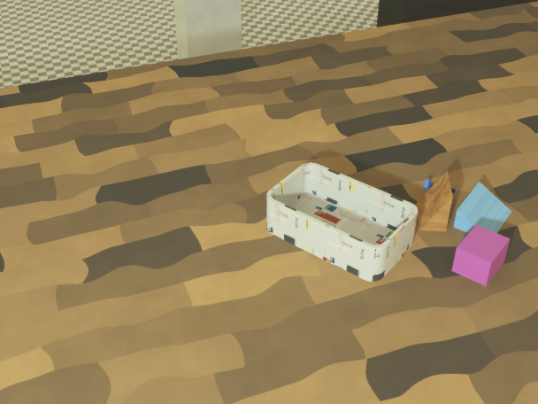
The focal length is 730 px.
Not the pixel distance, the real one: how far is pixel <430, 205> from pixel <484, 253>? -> 11 centimeters
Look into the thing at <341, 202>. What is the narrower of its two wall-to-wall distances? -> 9 centimeters
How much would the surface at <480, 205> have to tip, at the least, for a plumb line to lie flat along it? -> 61 degrees
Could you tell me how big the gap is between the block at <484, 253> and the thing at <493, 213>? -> 2 centimeters
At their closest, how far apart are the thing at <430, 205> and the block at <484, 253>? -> 4 centimeters
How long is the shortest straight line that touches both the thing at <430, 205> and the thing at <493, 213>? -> 1 centimeter
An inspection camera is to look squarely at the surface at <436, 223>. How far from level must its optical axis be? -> 0 degrees
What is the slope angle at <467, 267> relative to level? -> 90 degrees
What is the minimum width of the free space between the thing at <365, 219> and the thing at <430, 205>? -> 2 centimeters
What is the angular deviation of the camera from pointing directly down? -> 52 degrees
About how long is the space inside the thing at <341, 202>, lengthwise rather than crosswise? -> 15 centimeters
